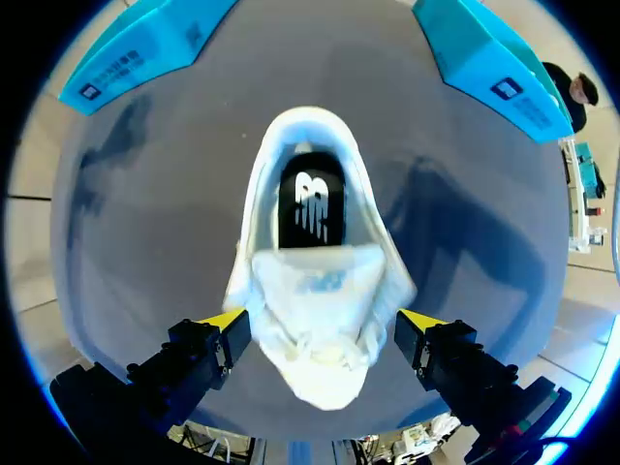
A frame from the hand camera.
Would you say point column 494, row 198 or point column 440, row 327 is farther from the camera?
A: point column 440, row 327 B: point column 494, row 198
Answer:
B
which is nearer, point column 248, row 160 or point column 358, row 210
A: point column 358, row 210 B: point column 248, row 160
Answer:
A
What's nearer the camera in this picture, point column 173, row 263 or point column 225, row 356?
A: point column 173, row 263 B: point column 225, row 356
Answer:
B
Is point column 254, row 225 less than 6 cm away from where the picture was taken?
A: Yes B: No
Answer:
B
